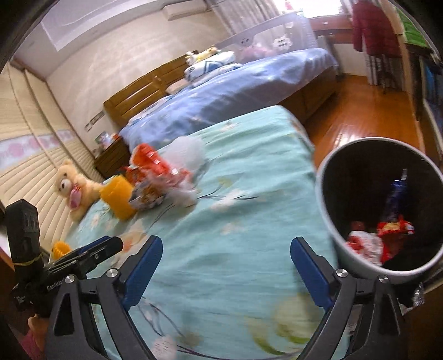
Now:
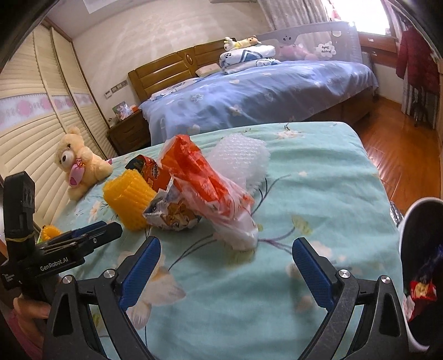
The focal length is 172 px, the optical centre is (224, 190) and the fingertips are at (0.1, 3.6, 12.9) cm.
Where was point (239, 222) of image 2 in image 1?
[180, 186]
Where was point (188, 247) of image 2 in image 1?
[157, 215]
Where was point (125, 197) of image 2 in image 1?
[115, 193]
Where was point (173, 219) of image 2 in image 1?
[146, 198]
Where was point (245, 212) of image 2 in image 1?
[183, 180]
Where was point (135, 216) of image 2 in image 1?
[124, 206]
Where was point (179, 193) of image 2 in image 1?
[147, 180]
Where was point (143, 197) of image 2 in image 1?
[127, 191]
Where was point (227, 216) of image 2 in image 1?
[171, 183]
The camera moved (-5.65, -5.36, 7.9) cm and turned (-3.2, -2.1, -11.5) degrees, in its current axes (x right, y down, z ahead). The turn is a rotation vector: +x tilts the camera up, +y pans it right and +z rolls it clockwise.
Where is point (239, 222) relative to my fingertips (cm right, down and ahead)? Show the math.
Match in image 1: (180, 186)
Lens distortion: small
With the camera's turn undone = (180, 186) rotated by (3.2, 2.1, 11.5) degrees = (189, 168)
Shift in y = 168 − 222 = -54 px
Pixels from centre = 168 − 190 = -22 px
Depth = (focal length × move down − pixels from centre × move ahead) / shift = (172 × (-5.36) − (-22) × 7.9) / (-54) = (-921.92 − (-173.8)) / (-54) = -748.12 / (-54) = 13.9 cm
Right of the camera = (x − centre x) × depth / focal length = (239 − 224) × 13.9 / 172 = 1.2 cm
Down from the camera = (y − centre y) × depth / focal length = (222 − 190) × 13.9 / 172 = 2.6 cm
Offset = (right, down, depth) − fingertips = (1.2, 2.6, 13.9) − (0.1, 3.6, 12.9) = (1.1, -1.0, 1.0) cm
Between the fingers? maybe
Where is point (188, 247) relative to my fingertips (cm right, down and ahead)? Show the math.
Match in image 1: (157, 215)
Lens distortion: small
With the camera's turn undone = (157, 215) rotated by (3.2, 2.1, 11.5) degrees = (162, 192)
Shift in y = 192 − 247 = -55 px
Pixels from centre = 192 − 190 = 2 px
Depth = (focal length × move down − pixels from centre × move ahead) / shift = (172 × (-5.36) − 2 × 7.9) / (-55) = (-921.92 − 15.8) / (-55) = -937.72 / (-55) = 17.0 cm
Right of the camera ≈ -3.8 cm
Down from the camera ≈ 5.9 cm
Offset = (right, down, depth) − fingertips = (-3.8, 5.9, 17.0) − (0.1, 3.6, 12.9) = (-3.9, 2.3, 4.1) cm
Between the fingers? no
